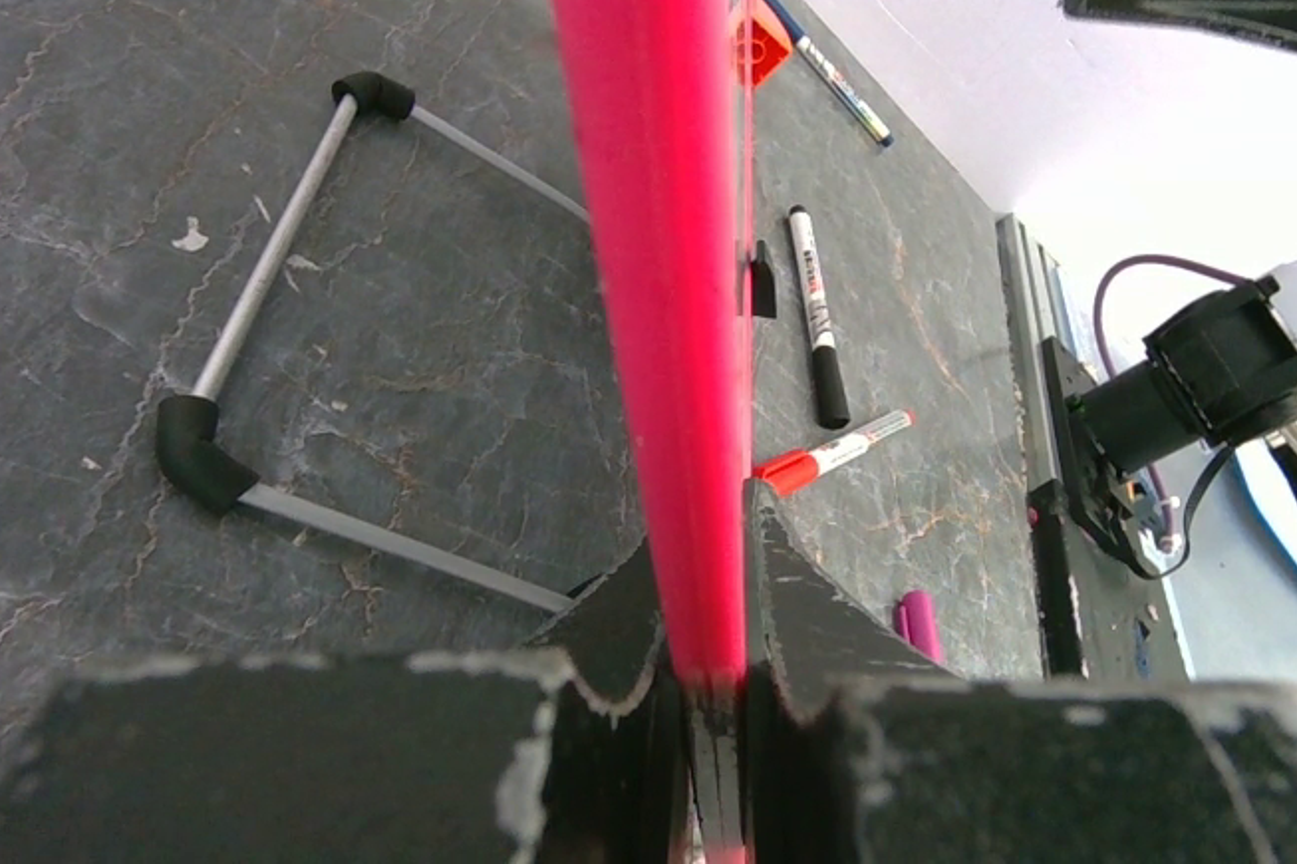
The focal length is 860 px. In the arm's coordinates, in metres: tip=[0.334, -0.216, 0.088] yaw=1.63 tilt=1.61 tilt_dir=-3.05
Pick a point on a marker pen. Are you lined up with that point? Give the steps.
Marker pen: at (825, 362)
Going straight down, the gripper lands at: (484, 668)
Gap right in the image ≈ 0.129 m
Gap up in the image ≈ 0.180 m
Image right, in the arm's axes = (cos(yaw), sin(yaw)) = (cos(1.63), sin(1.63)) = (-0.059, 0.998)
Image up, in the arm's axes = (-sin(yaw), cos(yaw)) = (-0.998, -0.059)
Move = gap right × image right + gap up × image up = 0.129 × (-0.059, 0.998) + 0.180 × (-0.998, -0.059) = (-0.187, 0.118) m
New position = tip + move = (0.334, -0.216) + (-0.187, 0.118) = (0.147, -0.098) m
Length of the move = √((-0.187)² + 0.118²) = 0.221 m
Lined up (within 0.02 m)? 0.221 ≥ 0.02, so no
